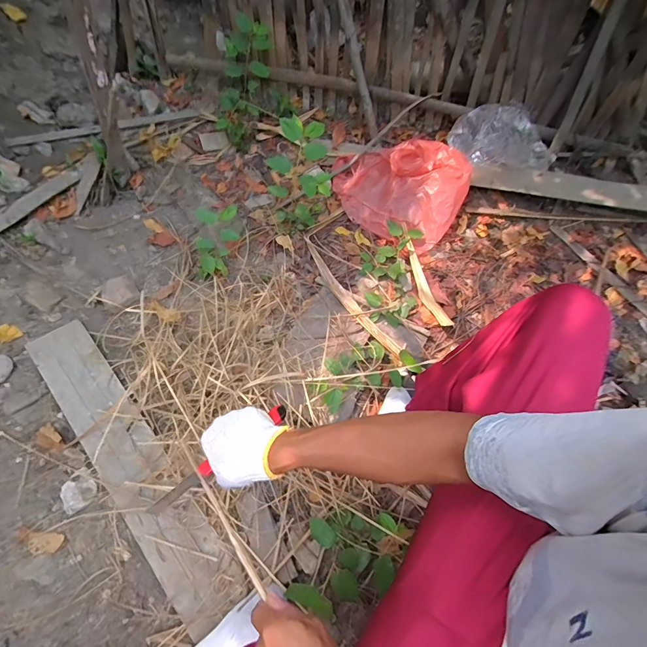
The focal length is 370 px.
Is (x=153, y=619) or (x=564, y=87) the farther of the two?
(x=564, y=87)

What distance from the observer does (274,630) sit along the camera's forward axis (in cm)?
34.2

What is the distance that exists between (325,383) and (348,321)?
0.654ft

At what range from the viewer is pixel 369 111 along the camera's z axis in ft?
3.808

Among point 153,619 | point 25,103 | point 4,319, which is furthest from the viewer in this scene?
point 25,103

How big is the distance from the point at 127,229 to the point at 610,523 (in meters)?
1.053

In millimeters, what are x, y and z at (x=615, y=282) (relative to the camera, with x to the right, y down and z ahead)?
(837, -119, 1048)

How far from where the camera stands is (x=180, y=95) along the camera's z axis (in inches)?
48.69

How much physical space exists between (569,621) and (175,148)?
4.193 feet

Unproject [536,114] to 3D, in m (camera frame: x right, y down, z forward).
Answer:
(0.621, -0.608, 1.066)

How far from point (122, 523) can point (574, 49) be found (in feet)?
5.209

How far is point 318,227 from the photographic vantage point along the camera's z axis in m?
1.010

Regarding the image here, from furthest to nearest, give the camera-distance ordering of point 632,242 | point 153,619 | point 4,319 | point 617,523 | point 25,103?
1. point 632,242
2. point 25,103
3. point 4,319
4. point 153,619
5. point 617,523

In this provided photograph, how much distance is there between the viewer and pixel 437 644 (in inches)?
14.83

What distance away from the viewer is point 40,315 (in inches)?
30.76

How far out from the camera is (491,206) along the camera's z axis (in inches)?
45.00

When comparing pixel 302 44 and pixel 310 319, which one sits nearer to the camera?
pixel 310 319

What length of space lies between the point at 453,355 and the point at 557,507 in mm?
386

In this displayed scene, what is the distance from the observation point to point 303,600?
1.970ft

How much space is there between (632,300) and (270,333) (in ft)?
3.261

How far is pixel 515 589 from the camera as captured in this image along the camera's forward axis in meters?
0.352

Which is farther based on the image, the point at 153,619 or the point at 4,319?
the point at 4,319

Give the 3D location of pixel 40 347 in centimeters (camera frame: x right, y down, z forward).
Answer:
(-57.2, 4.8, 74.1)
